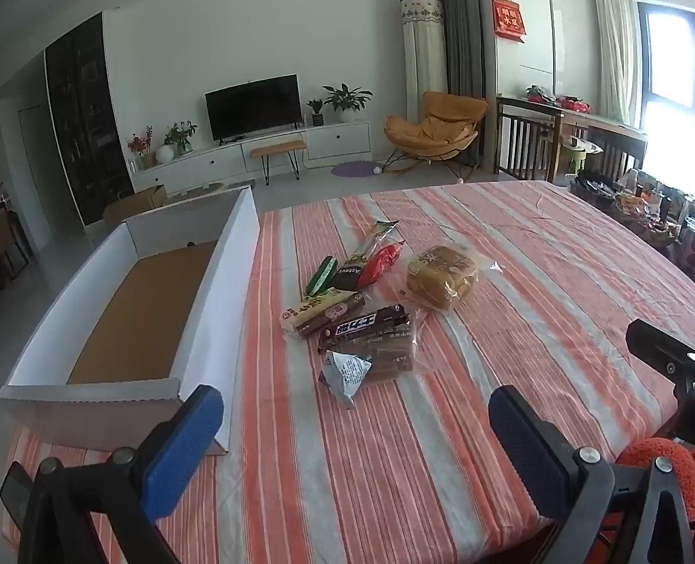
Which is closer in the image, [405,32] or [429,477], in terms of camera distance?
[429,477]

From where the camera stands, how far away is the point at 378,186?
221.6 centimetres

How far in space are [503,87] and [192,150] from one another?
283.9cm

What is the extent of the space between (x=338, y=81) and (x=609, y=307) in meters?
2.92

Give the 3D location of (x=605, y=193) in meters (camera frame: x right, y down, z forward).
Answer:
(0.881, -0.321, 0.776)

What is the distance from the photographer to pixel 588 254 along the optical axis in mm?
468

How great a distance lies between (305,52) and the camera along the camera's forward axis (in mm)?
2297

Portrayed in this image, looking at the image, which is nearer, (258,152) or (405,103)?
(258,152)

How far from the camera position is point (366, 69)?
8.124ft

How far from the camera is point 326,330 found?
0.35 m

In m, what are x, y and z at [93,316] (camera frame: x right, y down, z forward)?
(-0.440, 0.053, 0.410)

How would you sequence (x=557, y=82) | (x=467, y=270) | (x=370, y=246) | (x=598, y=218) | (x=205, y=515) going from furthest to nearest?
(x=557, y=82), (x=598, y=218), (x=370, y=246), (x=467, y=270), (x=205, y=515)

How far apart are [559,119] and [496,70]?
0.78 meters

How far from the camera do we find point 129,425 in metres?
0.21

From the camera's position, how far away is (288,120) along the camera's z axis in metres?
2.61

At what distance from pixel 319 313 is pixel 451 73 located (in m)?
2.87

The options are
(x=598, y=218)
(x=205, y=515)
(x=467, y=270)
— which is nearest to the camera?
(x=205, y=515)

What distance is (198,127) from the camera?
2459 mm

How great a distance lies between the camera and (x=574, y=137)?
1520 mm

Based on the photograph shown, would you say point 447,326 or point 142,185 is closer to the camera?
point 447,326

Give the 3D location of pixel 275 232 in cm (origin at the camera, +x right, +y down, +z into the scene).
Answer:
(-14.5, -9.9, 61.5)

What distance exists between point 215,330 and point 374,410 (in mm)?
178

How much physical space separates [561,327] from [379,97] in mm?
2956
